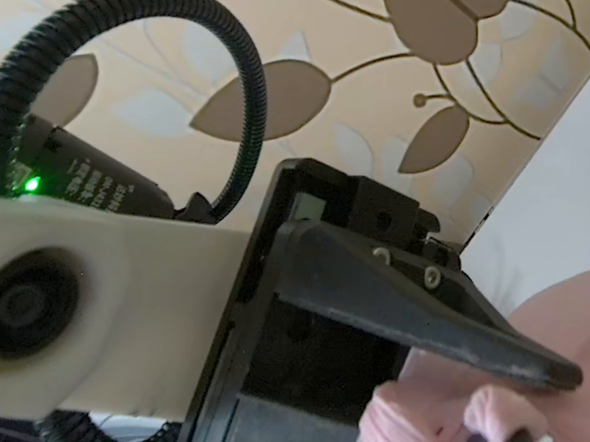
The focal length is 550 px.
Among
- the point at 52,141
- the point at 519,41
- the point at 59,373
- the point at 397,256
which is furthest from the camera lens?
the point at 519,41

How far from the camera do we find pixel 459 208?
734 millimetres

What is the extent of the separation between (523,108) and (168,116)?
417mm

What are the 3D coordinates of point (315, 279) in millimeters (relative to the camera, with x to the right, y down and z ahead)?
(6, 14, 155)

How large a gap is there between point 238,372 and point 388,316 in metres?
0.047

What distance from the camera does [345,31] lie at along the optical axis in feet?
2.065

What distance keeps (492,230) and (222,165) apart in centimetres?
32.1

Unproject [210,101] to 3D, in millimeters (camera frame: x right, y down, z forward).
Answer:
(-86, -126, 669)

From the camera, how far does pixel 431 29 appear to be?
2.048ft

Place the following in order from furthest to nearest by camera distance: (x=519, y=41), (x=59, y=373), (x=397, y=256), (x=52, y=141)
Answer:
1. (x=519, y=41)
2. (x=52, y=141)
3. (x=397, y=256)
4. (x=59, y=373)

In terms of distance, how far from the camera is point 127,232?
0.524 feet

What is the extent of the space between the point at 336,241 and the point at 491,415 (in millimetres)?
71

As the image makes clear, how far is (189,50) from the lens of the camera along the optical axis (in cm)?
64.3

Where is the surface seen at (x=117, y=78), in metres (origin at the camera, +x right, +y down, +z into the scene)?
(-0.171, -0.142, 0.658)

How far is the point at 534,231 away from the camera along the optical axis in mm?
558

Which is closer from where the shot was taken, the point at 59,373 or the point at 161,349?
the point at 59,373

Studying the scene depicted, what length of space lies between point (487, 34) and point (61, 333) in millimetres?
598

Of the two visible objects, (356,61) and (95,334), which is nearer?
(95,334)

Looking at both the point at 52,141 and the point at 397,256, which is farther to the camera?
the point at 52,141

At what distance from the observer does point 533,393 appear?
0.407 feet

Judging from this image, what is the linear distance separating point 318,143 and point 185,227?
0.524 metres

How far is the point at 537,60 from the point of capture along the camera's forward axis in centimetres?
63.8

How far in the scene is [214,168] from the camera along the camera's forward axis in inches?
27.78
